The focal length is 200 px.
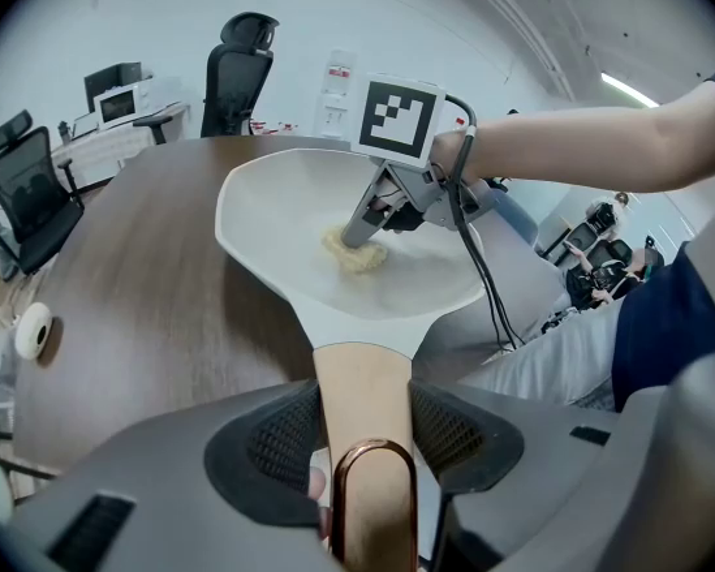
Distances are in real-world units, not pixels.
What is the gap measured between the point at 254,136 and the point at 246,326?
0.66m

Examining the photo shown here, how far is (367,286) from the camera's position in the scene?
0.25 meters

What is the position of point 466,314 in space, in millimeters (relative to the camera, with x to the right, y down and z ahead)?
(166, 44, 276)

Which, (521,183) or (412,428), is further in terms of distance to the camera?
(521,183)

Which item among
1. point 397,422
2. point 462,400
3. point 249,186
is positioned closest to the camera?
point 462,400

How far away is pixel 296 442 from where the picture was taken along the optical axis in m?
0.07

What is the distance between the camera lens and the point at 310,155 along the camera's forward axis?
0.902 feet

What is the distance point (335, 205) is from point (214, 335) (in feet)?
0.86

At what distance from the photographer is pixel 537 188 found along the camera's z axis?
3.14m

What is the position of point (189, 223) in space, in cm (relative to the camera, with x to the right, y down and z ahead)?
(-25.8, -9.6, 24.5)

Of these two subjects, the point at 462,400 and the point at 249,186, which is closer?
the point at 462,400

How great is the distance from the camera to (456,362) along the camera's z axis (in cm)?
22.2

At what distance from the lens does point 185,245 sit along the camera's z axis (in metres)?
0.22

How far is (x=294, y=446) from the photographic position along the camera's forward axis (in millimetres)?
67

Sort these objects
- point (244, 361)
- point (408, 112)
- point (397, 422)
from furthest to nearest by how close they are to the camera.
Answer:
point (244, 361), point (408, 112), point (397, 422)

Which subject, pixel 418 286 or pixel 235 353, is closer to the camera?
pixel 235 353

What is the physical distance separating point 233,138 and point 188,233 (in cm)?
47.9

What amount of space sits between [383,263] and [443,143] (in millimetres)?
168

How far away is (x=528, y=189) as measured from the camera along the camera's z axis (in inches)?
130.58

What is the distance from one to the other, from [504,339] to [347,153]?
40.0cm

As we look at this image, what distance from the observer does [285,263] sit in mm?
238

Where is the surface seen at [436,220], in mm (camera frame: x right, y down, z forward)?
(84, -69, 195)

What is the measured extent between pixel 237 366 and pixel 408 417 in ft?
0.52
